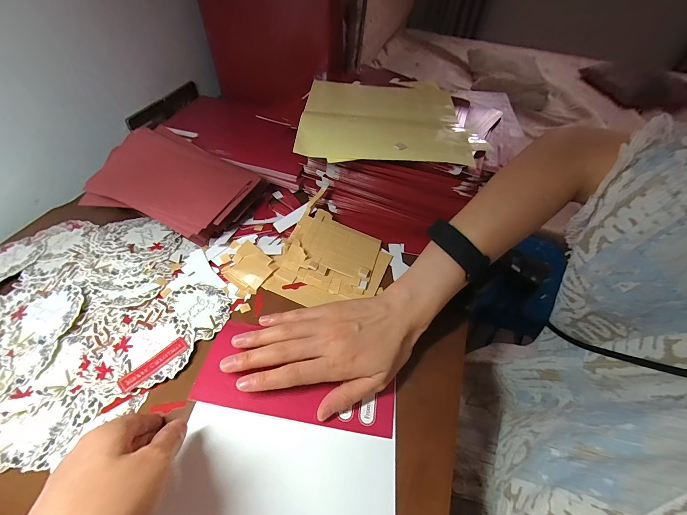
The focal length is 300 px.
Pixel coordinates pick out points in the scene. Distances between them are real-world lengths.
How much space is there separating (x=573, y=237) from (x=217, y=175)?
0.411m

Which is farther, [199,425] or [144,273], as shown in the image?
[144,273]

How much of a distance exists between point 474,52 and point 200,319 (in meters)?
2.044

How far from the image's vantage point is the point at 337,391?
0.833ft

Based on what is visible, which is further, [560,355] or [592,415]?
[560,355]

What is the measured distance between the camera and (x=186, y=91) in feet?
1.912

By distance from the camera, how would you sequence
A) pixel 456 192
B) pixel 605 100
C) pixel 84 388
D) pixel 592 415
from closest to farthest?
pixel 592 415 → pixel 84 388 → pixel 456 192 → pixel 605 100

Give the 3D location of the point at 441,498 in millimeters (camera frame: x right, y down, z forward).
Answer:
(76, 188, 236)

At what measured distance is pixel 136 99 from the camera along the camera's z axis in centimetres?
58.6

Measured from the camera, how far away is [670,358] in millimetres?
219

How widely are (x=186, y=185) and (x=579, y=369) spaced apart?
1.531 feet

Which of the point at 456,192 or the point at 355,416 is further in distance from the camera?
the point at 456,192

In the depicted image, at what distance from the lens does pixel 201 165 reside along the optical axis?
1.314 feet

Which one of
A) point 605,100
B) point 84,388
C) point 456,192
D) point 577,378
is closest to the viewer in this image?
point 84,388

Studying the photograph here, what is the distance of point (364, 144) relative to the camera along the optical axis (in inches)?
14.32

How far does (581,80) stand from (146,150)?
7.267ft

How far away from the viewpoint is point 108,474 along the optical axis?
0.147m

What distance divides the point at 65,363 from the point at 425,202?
16.15 inches

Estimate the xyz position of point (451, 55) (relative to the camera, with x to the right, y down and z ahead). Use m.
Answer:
(0.626, -1.173, 1.759)

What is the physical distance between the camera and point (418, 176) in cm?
38.2

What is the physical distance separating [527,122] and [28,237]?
1592 mm

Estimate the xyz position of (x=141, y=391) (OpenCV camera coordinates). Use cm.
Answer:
(-17.8, 11.9, 26.9)

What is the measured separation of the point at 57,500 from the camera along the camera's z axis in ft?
0.438
